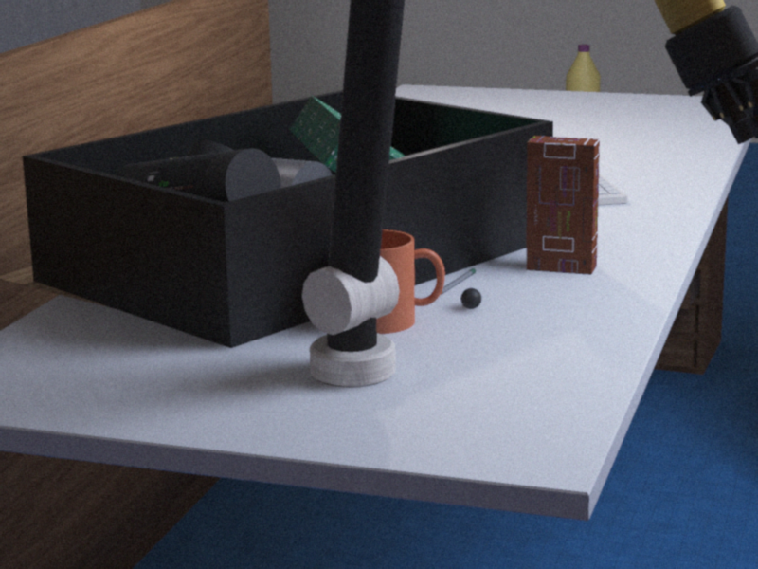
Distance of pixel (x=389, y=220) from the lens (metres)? 1.97
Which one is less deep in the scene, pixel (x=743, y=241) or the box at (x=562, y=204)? box at (x=562, y=204)
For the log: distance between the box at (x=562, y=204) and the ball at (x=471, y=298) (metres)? 0.21
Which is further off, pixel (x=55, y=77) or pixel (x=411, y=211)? pixel (x=55, y=77)
